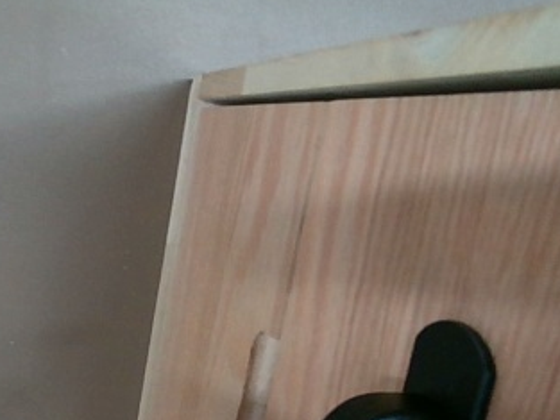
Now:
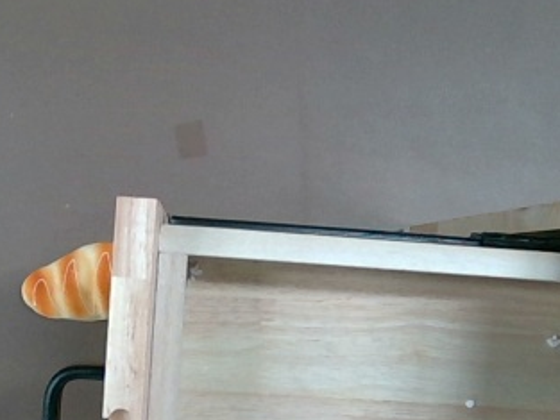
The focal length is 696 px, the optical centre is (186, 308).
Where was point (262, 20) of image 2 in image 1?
out of view
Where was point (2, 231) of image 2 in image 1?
out of view
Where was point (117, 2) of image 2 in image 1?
out of view
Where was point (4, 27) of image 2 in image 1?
out of view
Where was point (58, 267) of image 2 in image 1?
out of view
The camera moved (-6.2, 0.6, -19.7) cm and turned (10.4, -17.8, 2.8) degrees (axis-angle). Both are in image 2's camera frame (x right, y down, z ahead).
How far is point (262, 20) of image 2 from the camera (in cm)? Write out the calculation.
Same point in image 1: out of view, so can't triangulate
Depth ≈ 57.8 cm
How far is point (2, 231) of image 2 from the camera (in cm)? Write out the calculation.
Same point in image 1: out of view, so can't triangulate
Depth ≈ 58.8 cm
